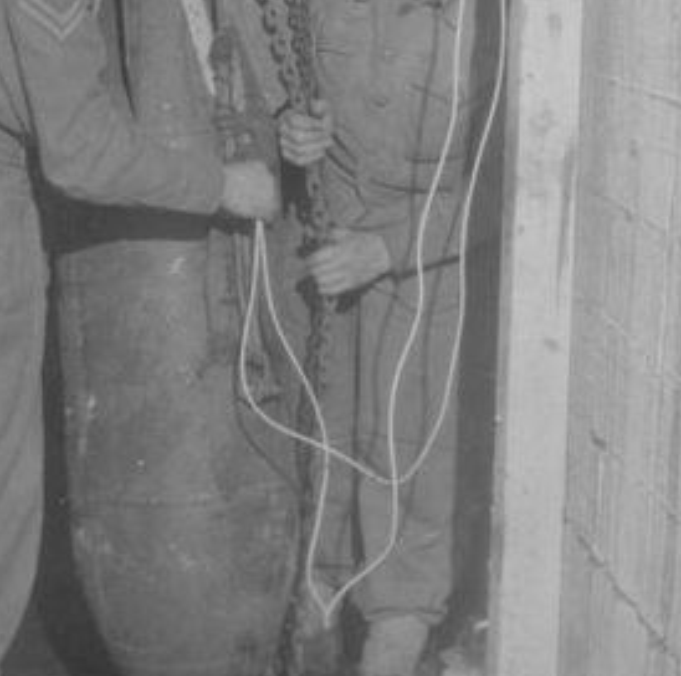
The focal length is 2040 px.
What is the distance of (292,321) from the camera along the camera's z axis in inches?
184

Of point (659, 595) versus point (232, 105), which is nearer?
point (659, 595)

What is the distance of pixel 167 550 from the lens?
4254 mm

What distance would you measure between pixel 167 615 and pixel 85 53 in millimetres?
1267

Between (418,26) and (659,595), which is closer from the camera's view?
(659,595)

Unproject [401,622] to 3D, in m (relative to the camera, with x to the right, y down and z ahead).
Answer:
(0.14, 0.65, 4.72)

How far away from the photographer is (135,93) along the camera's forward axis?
4248 mm

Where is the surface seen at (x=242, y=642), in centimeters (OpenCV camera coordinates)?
(-21, 64, 432)

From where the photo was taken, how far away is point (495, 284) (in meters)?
4.51

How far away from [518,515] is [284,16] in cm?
151

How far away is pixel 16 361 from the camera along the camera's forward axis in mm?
3848

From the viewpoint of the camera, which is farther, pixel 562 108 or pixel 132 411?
pixel 132 411

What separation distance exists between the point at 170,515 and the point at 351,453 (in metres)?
0.61

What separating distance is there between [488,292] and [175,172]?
97 centimetres

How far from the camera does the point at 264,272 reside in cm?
423

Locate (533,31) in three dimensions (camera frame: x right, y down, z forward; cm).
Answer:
(30, -48, 320)

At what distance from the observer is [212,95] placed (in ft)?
13.9

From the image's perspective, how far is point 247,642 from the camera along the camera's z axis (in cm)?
433

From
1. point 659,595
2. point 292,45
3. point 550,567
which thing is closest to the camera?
point 659,595

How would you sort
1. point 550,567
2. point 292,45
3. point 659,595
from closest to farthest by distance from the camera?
1. point 659,595
2. point 550,567
3. point 292,45

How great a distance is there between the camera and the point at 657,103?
2755 mm

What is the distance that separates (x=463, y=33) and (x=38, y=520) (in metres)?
1.33

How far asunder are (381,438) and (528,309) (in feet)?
4.81
